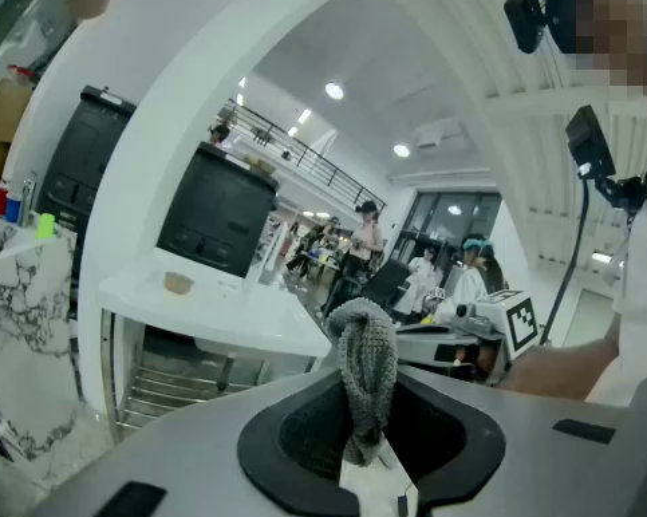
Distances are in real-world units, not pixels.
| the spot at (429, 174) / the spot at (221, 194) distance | 6.22 m |
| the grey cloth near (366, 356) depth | 0.09 m |
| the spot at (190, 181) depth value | 0.95 m |
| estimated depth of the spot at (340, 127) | 5.81 m |
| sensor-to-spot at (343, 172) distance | 6.31 m |
